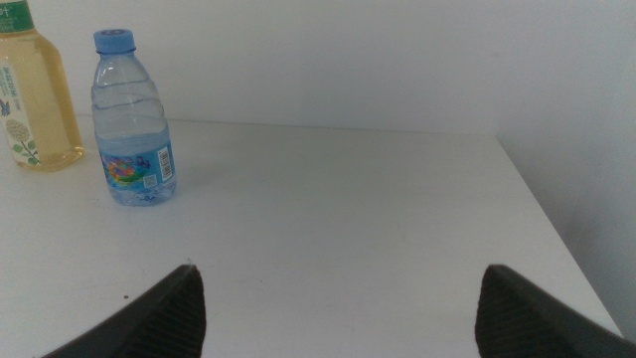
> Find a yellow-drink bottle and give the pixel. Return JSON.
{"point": [36, 104]}
